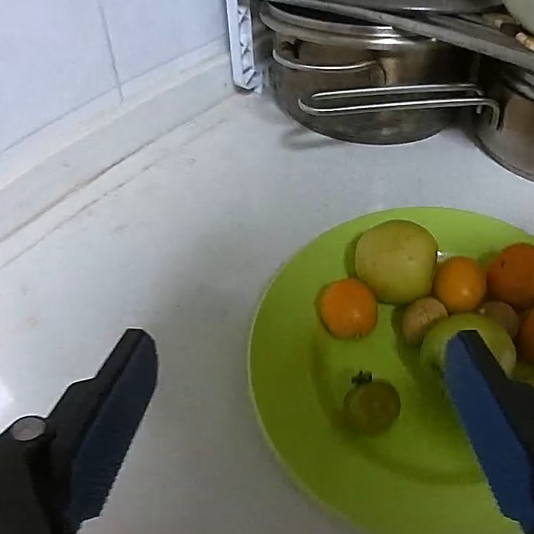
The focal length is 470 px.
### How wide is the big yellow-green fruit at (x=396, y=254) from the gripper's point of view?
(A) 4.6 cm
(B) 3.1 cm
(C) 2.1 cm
A

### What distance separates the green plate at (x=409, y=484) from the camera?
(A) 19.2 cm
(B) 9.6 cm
A

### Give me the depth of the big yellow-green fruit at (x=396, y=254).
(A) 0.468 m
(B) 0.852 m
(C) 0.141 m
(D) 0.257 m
D

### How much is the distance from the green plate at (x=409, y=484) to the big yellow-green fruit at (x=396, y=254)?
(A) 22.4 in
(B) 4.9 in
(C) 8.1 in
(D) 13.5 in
B

